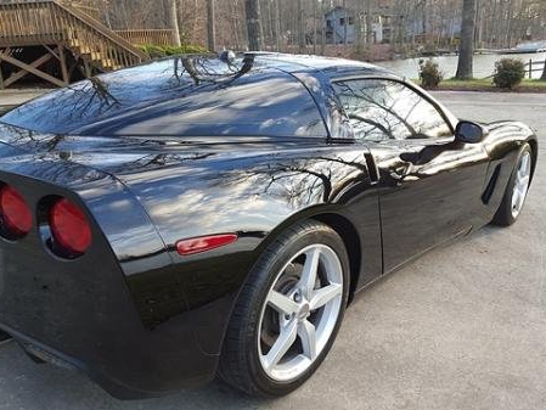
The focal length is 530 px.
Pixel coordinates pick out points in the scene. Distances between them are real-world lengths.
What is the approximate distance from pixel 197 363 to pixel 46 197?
760 mm

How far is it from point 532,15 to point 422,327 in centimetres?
8681

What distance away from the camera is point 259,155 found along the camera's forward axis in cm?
222

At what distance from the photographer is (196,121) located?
2.35 m

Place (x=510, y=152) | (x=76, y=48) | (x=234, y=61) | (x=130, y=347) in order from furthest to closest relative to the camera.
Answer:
(x=76, y=48) > (x=510, y=152) > (x=234, y=61) > (x=130, y=347)

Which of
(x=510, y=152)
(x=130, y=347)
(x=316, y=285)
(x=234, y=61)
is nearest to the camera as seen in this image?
(x=130, y=347)

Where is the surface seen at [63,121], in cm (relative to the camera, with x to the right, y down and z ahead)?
(-93, -37, 240)

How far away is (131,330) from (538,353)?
203 cm

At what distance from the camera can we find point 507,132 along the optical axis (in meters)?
4.02

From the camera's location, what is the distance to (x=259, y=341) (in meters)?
2.11

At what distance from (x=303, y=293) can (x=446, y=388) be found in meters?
0.78

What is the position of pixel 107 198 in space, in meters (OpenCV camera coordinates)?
(-0.52, -0.02, 1.71)

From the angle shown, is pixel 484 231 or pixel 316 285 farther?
pixel 484 231

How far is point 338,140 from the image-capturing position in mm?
2629

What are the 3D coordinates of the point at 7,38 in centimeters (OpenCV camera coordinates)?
(-750, -472, 1539)

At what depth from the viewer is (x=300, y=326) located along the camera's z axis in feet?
7.80

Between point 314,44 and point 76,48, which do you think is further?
point 314,44

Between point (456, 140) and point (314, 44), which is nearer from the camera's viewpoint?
point (456, 140)

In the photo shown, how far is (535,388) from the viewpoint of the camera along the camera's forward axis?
7.78ft

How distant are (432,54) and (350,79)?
7028 centimetres

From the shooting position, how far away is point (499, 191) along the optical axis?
154 inches

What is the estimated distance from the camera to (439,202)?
3.15m

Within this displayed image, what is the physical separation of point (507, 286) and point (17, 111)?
303cm
